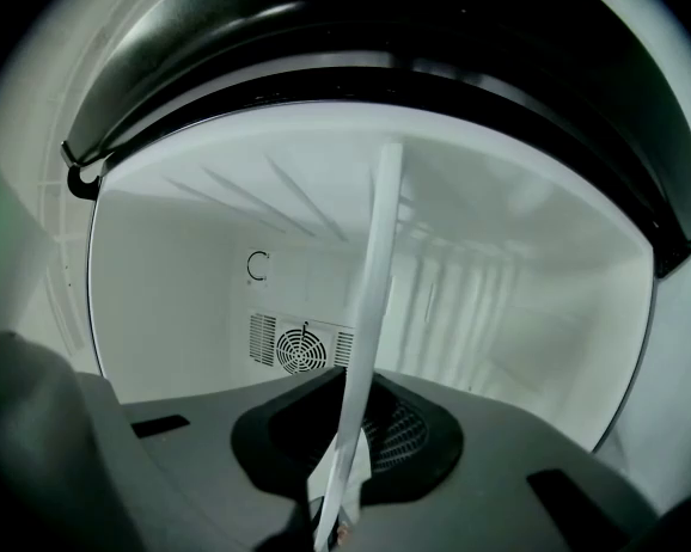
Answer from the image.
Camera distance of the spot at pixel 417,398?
0.066 metres, roughly.

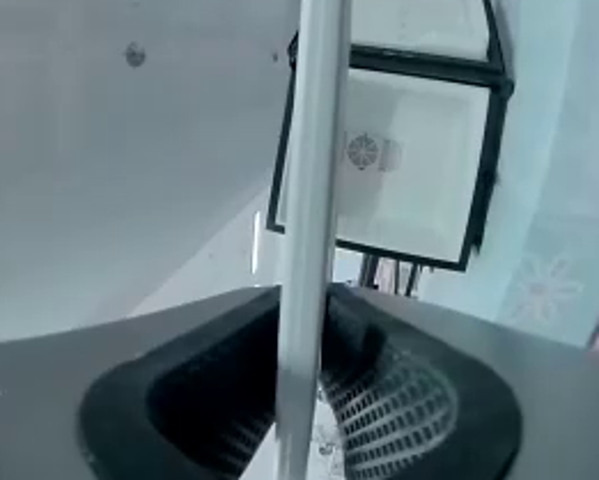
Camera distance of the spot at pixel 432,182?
0.864 metres, roughly.

